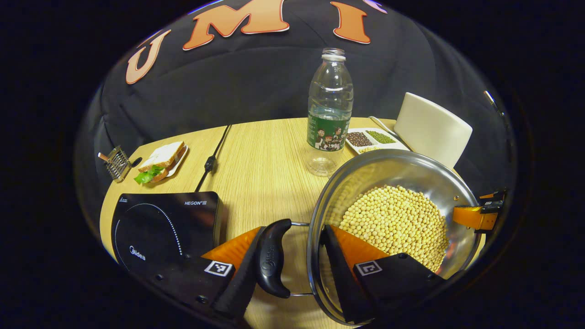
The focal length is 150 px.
Can you tell me which is farther away, the shiny steel pot at x=366, y=169 or the spot at pixel x=265, y=113?
Options: the shiny steel pot at x=366, y=169 | the spot at pixel x=265, y=113
the spot at pixel x=265, y=113
Can you tell me which is farther away, the spot at pixel x=262, y=184 or the spot at pixel x=198, y=103?
Options: the spot at pixel x=198, y=103 | the spot at pixel x=262, y=184
the spot at pixel x=198, y=103
Can you tell me which is farther away, the spot at pixel x=277, y=246 or the spot at pixel x=244, y=265?
Options: the spot at pixel x=277, y=246 | the spot at pixel x=244, y=265
the spot at pixel x=277, y=246
Can you tell me which is farther away, the spot at pixel x=234, y=99 or the spot at pixel x=396, y=217?
Options: the spot at pixel x=396, y=217 | the spot at pixel x=234, y=99
the spot at pixel x=234, y=99
